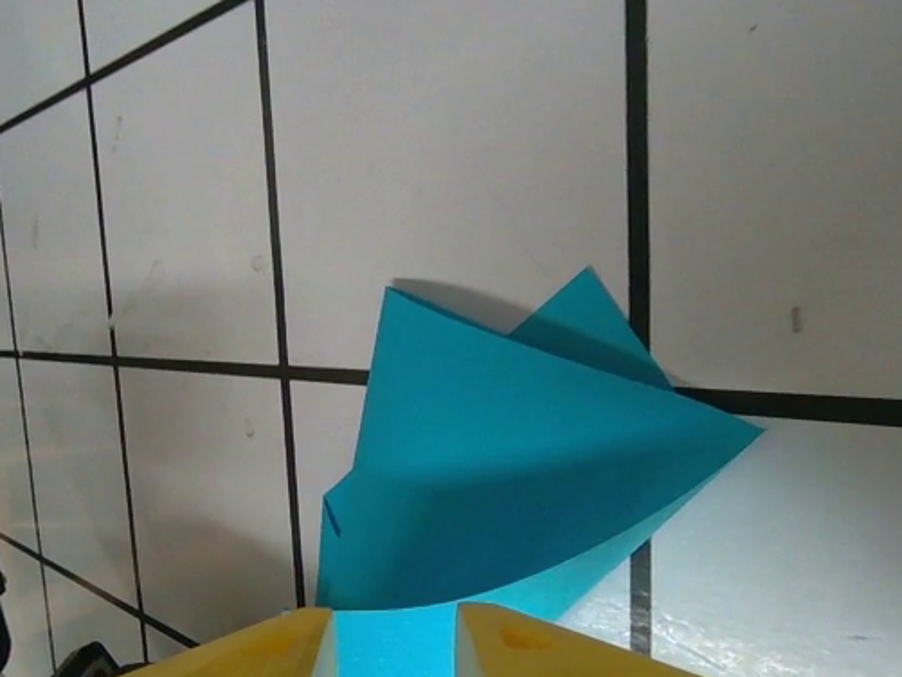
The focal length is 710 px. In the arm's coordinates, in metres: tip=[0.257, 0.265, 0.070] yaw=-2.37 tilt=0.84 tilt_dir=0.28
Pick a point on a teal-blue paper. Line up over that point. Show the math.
Teal-blue paper: pixel (524, 454)
Where the gripper would land: (598, 540)
Gap right in the image: about -0.017 m
Gap up in the image: about 0.014 m
Image right, in the arm's axes = (cos(yaw), sin(yaw)) = (cos(-2.37), sin(-2.37)) = (-0.717, -0.697)
Image up, in the arm's axes = (-sin(yaw), cos(yaw)) = (0.697, -0.717)
Move = gap right * image right + gap up * image up = -0.017 * (-0.717, -0.697) + 0.014 * (0.697, -0.717) = (0.022, 0.002) m
Goal = tip + move = (0.257, 0.265) + (0.022, 0.002) = (0.279, 0.267) m
Distance to move = sqrt(0.022^2 + 0.002^2) = 0.022 m
Lined up already (within 0.02 m)? 0.022 >= 0.02, so no
